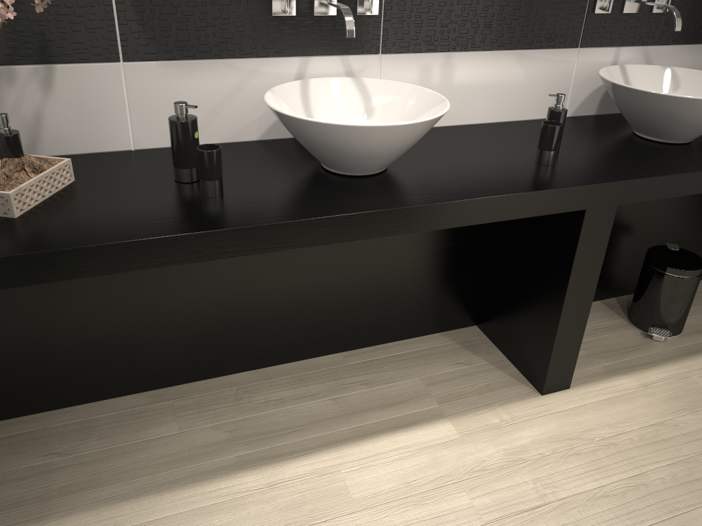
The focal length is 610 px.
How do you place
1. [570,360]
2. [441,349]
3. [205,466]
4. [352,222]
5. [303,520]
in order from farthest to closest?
[441,349], [570,360], [205,466], [303,520], [352,222]

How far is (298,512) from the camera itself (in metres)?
1.77

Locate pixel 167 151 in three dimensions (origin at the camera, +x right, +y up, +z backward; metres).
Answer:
(-0.60, 0.30, -1.98)

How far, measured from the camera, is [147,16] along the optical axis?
1.82m

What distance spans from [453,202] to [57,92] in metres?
1.22

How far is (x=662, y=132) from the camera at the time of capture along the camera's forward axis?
222 centimetres

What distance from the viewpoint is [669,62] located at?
261 cm

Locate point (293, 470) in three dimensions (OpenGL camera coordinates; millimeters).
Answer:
(-182, -713, -1906)

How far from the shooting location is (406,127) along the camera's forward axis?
164 centimetres

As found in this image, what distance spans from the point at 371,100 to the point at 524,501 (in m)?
1.36

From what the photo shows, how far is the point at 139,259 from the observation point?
57.2 inches

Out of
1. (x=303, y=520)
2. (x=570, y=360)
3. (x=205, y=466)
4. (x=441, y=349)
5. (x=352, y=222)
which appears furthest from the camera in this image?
(x=441, y=349)

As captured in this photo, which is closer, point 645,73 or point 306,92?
point 306,92

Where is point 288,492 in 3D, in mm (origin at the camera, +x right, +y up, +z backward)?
(-187, -753, -1829)

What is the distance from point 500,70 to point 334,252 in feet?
3.11

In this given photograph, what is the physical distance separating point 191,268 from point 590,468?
1459 millimetres

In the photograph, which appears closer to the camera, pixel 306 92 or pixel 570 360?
pixel 306 92

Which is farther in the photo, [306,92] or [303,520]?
[306,92]

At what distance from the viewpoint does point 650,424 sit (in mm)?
2146

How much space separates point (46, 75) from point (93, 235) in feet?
2.17

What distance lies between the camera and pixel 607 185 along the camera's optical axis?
1.89m

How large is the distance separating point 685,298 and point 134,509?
87.6 inches

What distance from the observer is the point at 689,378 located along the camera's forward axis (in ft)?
7.81
